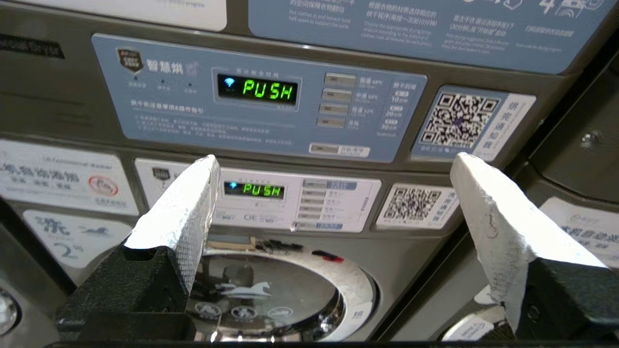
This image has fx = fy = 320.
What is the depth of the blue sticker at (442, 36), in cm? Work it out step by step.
Real size ~ 27.5 cm
Edges: (263, 36), (591, 36)
Size in pixels = 591 - 263 = 328 px
Distance = focal length * real size / size in pixels = 320 * 27.5 / 328 = 26.8 cm
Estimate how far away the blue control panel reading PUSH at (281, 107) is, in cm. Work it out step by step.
Real size ~ 27.9 cm
Edges: (107, 85), (408, 123)
Size in pixels = sqrt((408 - 107)**2 + (123 - 85)**2) = 303 px
Distance = focal length * real size / size in pixels = 320 * 27.9 / 303 = 29.5 cm
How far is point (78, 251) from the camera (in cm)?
48.0
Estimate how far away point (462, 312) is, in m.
0.611
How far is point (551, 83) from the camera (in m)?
0.294
